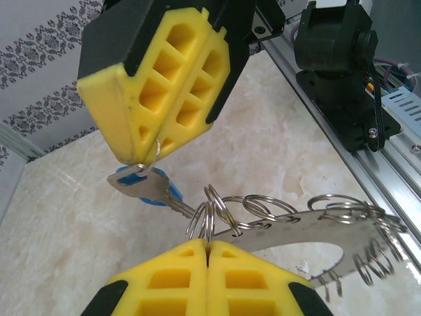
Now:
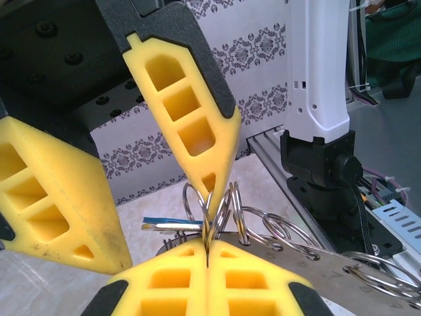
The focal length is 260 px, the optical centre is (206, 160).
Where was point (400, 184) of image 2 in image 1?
[413, 70]
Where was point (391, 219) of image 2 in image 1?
[395, 105]
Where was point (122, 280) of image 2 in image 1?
on the gripper
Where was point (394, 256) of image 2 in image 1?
[391, 137]
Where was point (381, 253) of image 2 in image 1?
[379, 135]
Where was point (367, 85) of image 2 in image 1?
out of view
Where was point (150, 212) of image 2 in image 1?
hidden
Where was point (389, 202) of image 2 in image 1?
[397, 89]
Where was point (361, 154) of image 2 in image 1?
[378, 42]
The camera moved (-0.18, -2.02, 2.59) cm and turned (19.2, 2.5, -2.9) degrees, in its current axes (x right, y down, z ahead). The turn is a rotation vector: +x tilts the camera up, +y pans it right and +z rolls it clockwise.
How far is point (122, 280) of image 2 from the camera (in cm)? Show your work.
Match in image 1: it moves with the camera, so can't triangulate
Depth by eye ≈ 6.5 cm
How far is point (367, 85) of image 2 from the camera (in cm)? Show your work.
Match in image 1: out of view, so can't triangulate
Depth by eye ≈ 61.2 cm
